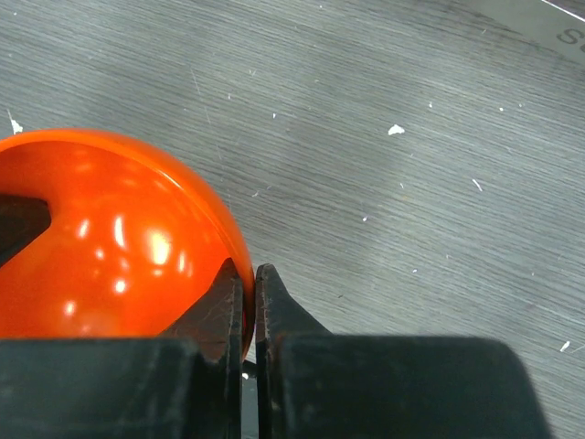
sensor-to-spot at (119, 318) distance - 6.3 inches
sensor-to-spot at (570, 112) distance - 10.5 inches
sensor-to-spot at (117, 108) distance - 11.0 inches
sensor-to-spot at (111, 147) distance - 4.3 inches
sensor-to-spot at (362, 242) distance - 11.0 inches
sensor-to-spot at (354, 123) distance - 10.8 inches
